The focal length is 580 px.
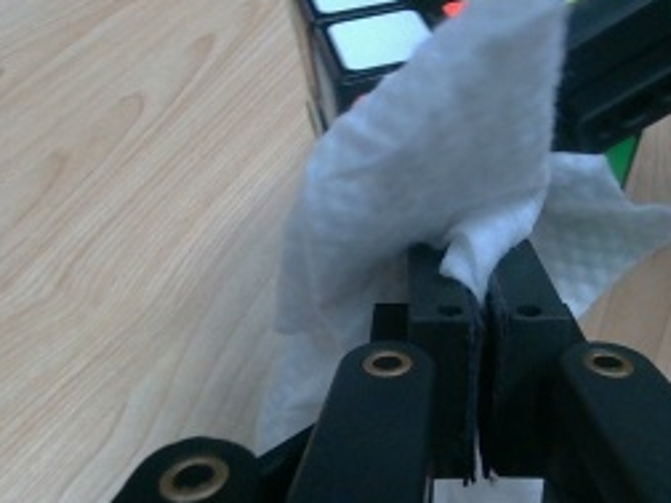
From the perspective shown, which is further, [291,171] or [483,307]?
[291,171]

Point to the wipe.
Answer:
(446,161)

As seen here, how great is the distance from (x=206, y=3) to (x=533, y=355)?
284 mm

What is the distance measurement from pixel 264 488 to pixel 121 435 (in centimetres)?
13.0

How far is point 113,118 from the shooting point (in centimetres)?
25.6

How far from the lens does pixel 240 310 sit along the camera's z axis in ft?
0.653

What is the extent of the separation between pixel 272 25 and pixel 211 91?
0.181 ft

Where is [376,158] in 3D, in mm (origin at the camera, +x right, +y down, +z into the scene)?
(6, -12, 77)

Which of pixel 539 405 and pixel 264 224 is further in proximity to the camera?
pixel 264 224

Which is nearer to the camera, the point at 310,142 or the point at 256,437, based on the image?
the point at 256,437

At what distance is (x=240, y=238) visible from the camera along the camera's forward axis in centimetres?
21.6

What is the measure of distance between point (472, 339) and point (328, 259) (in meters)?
0.025

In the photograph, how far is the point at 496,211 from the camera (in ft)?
0.287

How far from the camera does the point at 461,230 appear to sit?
88 mm

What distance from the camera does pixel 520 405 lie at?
75 mm

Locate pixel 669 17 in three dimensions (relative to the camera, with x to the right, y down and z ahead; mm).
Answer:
(45, -31, 72)

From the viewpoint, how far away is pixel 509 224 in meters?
0.088

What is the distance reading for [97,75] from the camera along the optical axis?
0.273 m
